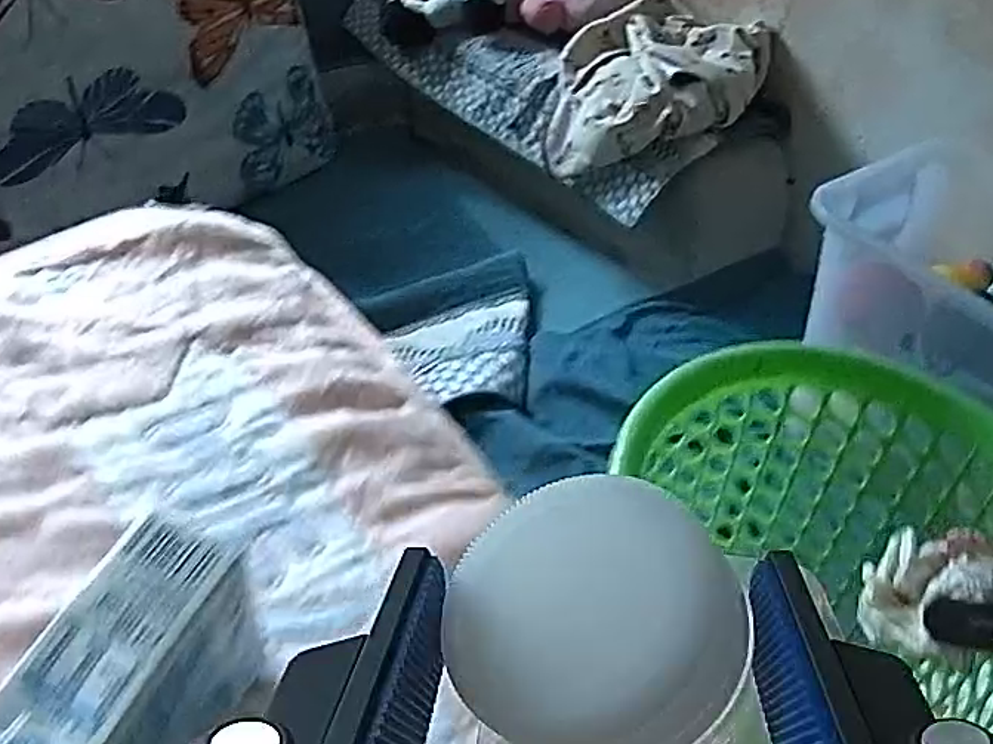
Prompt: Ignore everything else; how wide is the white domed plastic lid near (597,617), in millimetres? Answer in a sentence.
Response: The width of the white domed plastic lid near (597,617) is 38 millimetres.

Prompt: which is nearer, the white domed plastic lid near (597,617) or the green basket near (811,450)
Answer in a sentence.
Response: Between the white domed plastic lid near (597,617) and the green basket near (811,450), the lens is nearest to the white domed plastic lid.

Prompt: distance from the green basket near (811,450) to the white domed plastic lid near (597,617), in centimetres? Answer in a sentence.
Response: In the real scene, the green basket near (811,450) and the white domed plastic lid near (597,617) are separated by 42.8 centimetres, point to point.

